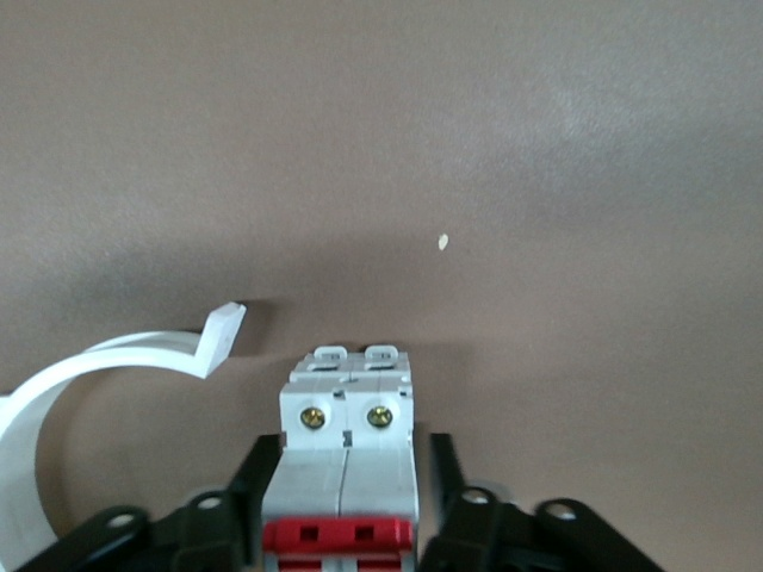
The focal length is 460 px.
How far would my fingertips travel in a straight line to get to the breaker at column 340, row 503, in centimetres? Around 6.3 centimetres to the breaker at column 340, row 503.
